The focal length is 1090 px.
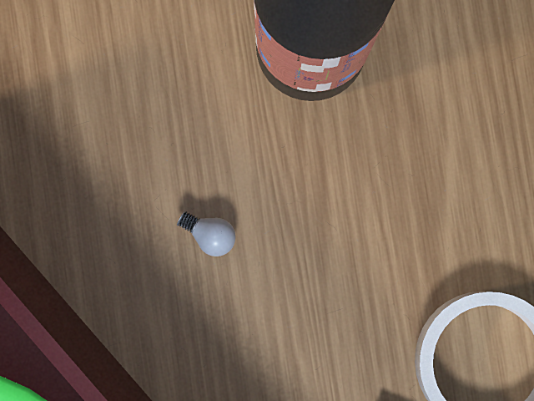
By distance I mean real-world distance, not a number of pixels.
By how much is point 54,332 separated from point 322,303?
0.631 feet

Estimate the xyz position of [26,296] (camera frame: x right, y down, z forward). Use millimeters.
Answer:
(-141, 56, 642)

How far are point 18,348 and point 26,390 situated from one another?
4.10 inches

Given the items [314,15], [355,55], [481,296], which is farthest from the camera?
[481,296]

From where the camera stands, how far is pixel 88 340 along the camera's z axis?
0.70m

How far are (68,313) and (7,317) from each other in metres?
0.05

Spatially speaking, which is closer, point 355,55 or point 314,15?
point 314,15

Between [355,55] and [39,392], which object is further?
[39,392]

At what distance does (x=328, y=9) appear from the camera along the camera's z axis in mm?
534

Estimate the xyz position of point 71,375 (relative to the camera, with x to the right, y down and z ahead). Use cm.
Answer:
(-11.0, 9.8, 61.7)

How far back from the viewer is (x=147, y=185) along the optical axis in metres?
0.74

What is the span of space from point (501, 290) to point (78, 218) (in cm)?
29.0

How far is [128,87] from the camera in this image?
0.75 m

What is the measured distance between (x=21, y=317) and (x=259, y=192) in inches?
7.73

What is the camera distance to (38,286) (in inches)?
27.48

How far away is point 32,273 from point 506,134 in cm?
33.1

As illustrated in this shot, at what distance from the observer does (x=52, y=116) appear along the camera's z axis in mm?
746

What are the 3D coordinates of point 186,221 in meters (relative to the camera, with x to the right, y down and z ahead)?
(-0.053, 0.014, 0.725)

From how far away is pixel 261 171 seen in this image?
0.74 metres

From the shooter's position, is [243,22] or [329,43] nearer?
[329,43]

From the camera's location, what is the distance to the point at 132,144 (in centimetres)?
74.5

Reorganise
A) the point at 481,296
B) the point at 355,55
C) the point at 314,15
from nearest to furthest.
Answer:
1. the point at 314,15
2. the point at 355,55
3. the point at 481,296

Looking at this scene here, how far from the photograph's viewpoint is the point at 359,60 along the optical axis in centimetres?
64.5
